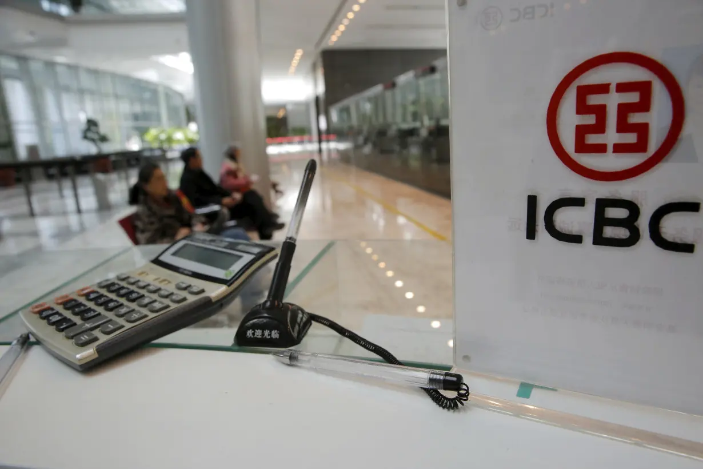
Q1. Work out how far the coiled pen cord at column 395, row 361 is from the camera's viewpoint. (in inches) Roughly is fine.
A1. 16 inches

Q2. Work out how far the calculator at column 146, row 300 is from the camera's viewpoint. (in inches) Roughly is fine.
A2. 18 inches

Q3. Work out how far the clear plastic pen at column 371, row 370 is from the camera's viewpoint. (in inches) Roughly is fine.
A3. 15 inches

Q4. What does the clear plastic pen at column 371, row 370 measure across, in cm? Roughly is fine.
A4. 1 centimeter

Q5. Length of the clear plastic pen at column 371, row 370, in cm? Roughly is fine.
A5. 12 centimeters

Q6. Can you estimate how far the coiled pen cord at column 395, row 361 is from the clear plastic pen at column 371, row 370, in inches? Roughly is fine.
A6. 1 inch

